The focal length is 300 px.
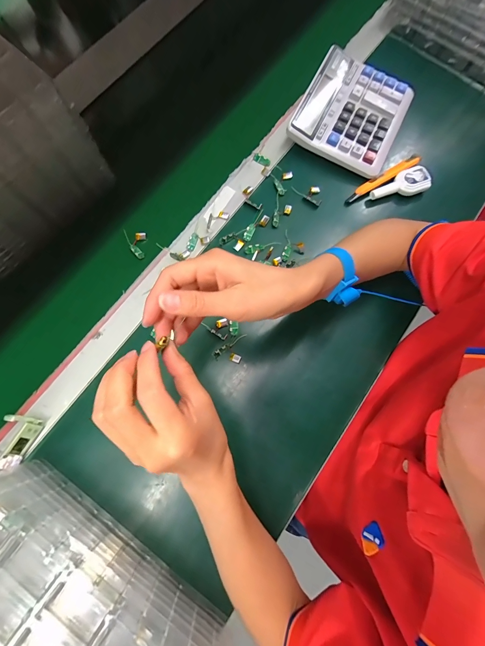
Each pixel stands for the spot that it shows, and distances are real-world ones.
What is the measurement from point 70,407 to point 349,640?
374 mm

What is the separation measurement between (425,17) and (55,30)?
115.3 centimetres

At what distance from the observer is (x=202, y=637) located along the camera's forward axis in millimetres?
279

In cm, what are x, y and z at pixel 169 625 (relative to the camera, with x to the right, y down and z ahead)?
(-6.6, 27.5, 26.9)

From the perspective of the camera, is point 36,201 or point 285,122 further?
point 285,122

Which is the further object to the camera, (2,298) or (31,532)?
(2,298)

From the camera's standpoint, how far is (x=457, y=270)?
29.4 cm

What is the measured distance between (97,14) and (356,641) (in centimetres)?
163.1

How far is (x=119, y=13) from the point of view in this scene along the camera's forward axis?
3.351 ft

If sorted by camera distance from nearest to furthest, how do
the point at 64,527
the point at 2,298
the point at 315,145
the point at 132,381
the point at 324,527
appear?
the point at 132,381 → the point at 64,527 → the point at 324,527 → the point at 315,145 → the point at 2,298

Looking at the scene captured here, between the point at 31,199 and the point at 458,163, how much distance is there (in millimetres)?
697

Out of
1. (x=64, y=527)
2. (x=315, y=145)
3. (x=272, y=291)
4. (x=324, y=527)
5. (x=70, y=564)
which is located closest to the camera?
(x=272, y=291)

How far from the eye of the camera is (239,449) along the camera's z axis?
37.6 centimetres

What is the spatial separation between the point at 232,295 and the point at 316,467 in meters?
0.265

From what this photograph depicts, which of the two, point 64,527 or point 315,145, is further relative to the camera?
point 315,145

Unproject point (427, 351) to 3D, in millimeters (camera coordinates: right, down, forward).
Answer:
(201, 31, 322)

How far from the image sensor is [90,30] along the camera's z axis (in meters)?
1.031

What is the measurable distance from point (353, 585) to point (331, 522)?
0.373 ft

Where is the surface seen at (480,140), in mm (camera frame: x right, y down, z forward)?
(417, -320, 519)

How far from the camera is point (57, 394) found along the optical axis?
1.265 ft

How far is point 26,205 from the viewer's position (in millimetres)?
403

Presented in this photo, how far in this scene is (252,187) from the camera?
45.3cm

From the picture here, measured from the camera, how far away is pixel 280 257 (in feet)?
1.393
